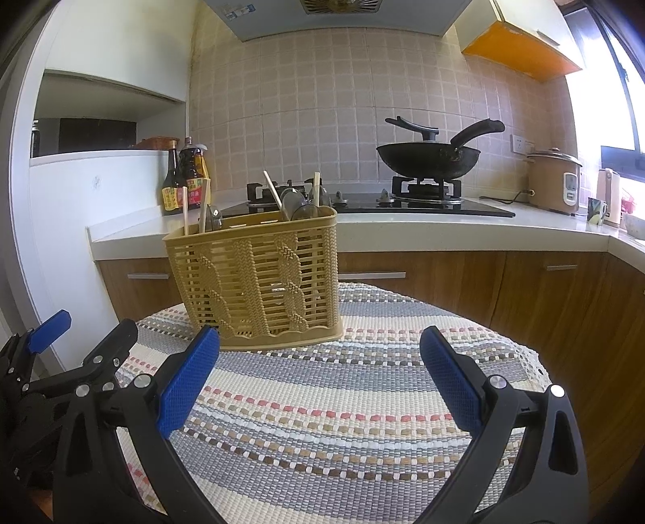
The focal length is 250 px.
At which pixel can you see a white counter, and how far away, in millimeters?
[443,225], 373 millimeters

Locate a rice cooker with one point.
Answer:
[554,181]

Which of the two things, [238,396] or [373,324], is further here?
[373,324]

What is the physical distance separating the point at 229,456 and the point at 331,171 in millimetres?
940

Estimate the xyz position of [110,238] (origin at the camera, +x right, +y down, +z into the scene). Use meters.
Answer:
(-0.534, -0.062, 0.458)

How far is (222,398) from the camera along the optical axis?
0.206 meters

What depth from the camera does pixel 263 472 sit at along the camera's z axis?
0.440 ft

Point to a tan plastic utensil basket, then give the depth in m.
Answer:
(258, 282), 0.245 m

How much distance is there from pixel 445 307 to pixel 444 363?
421 mm

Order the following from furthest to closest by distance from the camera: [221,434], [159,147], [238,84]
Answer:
[238,84] > [159,147] > [221,434]

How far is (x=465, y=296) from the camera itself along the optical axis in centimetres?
43.6

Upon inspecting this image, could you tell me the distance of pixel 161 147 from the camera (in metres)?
0.751

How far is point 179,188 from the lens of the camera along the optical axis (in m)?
0.743

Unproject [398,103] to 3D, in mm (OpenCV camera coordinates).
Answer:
(309, -631, 803)

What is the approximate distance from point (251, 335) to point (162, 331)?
16.8 cm

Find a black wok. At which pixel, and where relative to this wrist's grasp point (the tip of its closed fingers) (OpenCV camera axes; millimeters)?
[431,157], offset (270, -294, 398)

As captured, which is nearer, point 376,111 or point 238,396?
point 238,396

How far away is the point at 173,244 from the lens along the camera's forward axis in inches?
8.89

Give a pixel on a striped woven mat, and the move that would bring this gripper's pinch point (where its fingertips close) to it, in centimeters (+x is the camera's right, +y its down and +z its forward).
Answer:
(343, 387), offset (2.0, 8.3, 8.7)

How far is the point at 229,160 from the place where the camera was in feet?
3.065

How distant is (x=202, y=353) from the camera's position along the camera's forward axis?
0.299ft

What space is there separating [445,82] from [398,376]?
43.55 inches
